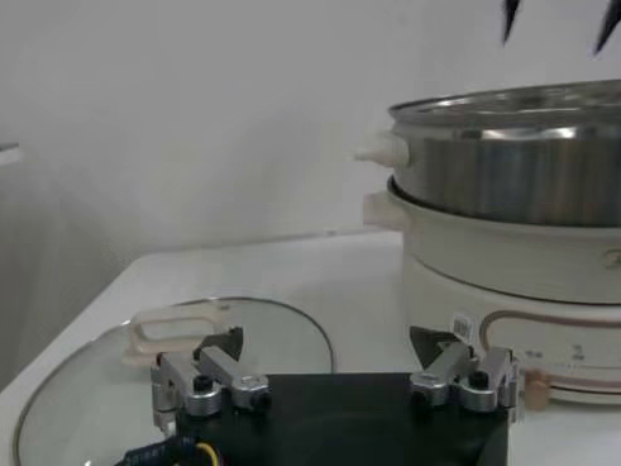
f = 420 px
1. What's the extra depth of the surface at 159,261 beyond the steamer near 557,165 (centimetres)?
43.6 centimeters
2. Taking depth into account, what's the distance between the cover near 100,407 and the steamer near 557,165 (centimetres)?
40.9 centimeters
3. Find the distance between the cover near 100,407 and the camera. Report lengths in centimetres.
36.8 centimeters
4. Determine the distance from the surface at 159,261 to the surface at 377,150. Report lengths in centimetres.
47.1 centimeters
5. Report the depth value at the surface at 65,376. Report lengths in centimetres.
41.5 centimeters
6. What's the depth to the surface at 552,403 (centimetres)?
32.0 centimeters
